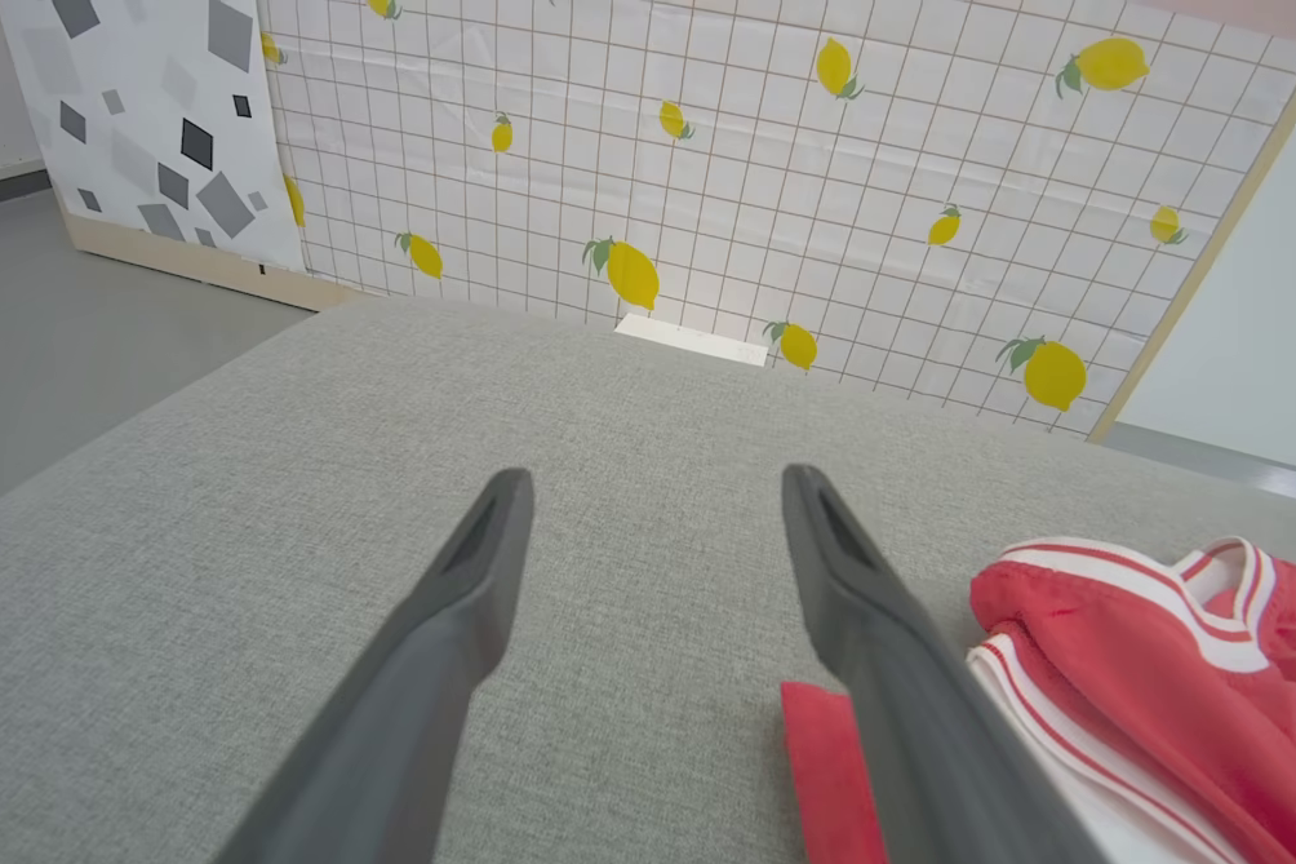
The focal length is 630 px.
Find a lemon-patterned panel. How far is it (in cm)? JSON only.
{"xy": [713, 156], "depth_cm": 78.9}
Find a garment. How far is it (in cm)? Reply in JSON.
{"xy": [1162, 646], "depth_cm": 16.3}
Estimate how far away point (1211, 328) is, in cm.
89.4
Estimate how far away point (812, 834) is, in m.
0.157
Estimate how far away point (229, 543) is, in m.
0.235
